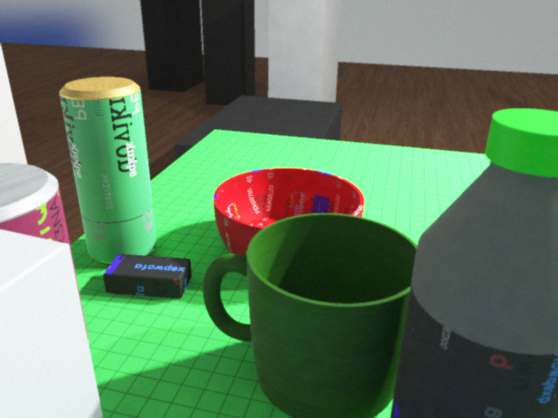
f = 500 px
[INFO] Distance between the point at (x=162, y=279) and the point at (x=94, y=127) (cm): 11.1
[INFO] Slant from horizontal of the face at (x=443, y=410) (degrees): 90
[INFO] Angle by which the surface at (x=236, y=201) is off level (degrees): 79
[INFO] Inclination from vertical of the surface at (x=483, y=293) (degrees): 30
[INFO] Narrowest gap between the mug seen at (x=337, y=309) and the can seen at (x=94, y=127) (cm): 11.5
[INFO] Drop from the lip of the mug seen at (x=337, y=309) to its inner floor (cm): 7.3
